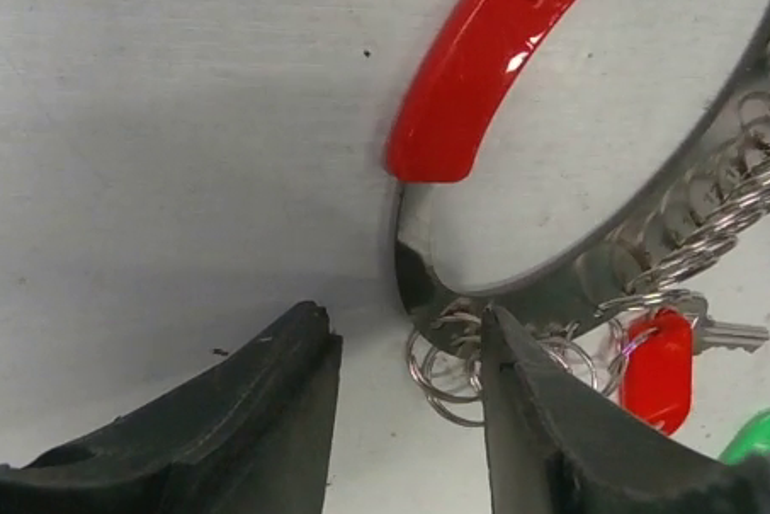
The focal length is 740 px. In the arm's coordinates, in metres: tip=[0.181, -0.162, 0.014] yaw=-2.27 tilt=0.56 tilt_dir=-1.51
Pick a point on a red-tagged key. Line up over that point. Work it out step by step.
Red-tagged key: at (658, 361)
Spot straight below the gripper: (387, 295)
Error right in the picture ~ 0.075 m
Error up in the picture ~ -0.040 m
Picture right, in the arm's axes = (cos(yaw), sin(yaw)) = (cos(-2.27), sin(-2.27)) = (-0.644, -0.765)
Picture up, in the arm's axes = (-sin(yaw), cos(yaw)) = (0.765, -0.644)
Move = error right * picture right + error up * picture up = 0.075 * (-0.644, -0.765) + (-0.040) * (0.765, -0.644) = (-0.079, -0.032) m
Goal = tip + move = (0.181, -0.162) + (-0.079, -0.032) = (0.102, -0.194) m
Length of the move = sqrt((-0.079)**2 + (-0.032)**2) = 0.085 m
Lined up to begin with (within 0.02 m)? 0.085 >= 0.02, so no
